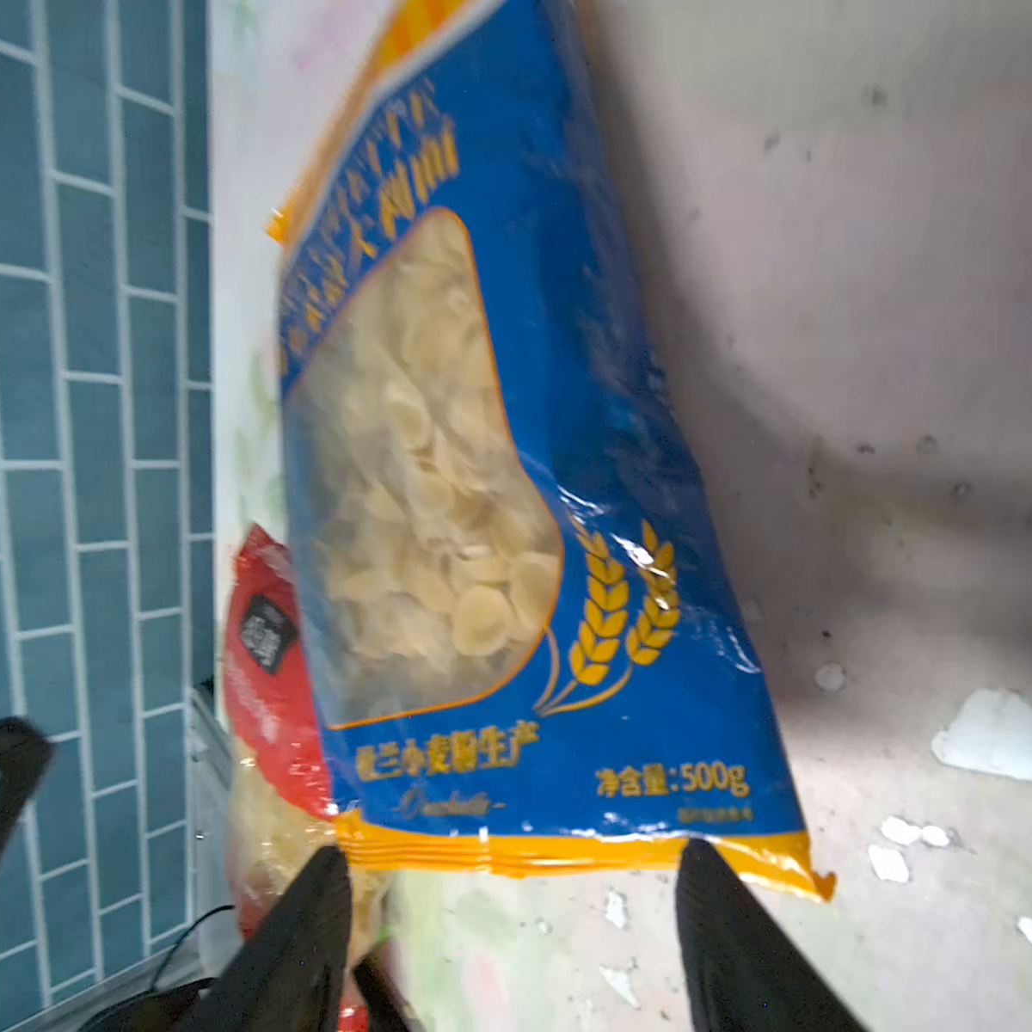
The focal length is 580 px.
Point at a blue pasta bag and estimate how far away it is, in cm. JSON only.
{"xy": [543, 703], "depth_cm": 14.0}
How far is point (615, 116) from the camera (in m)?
0.174
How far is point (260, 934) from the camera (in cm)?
7.6
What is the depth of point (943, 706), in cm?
12.5
